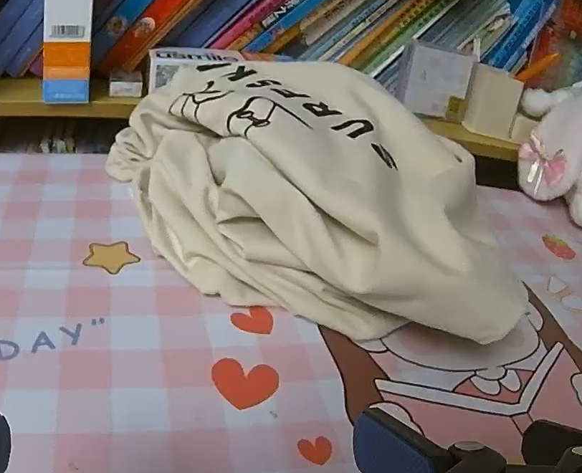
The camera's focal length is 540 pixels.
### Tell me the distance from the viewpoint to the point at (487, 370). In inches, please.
12 inches, roughly.

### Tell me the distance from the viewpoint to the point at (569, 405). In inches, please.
11 inches, roughly.

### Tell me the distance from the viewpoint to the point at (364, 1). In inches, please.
20 inches, roughly.

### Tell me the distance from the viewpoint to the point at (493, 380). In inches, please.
12 inches, roughly.

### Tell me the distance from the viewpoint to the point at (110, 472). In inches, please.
8 inches, roughly.

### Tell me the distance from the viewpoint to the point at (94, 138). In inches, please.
20 inches, roughly.

